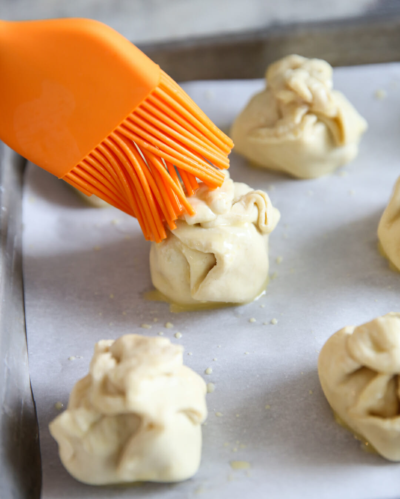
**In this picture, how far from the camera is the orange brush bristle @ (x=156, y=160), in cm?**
24.6 cm

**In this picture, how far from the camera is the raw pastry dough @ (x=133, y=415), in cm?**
22.0 cm

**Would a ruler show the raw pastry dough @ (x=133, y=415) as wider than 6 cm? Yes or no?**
No

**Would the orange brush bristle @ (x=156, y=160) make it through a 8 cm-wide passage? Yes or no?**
Yes

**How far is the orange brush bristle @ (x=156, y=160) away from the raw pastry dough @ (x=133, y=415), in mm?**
80 mm

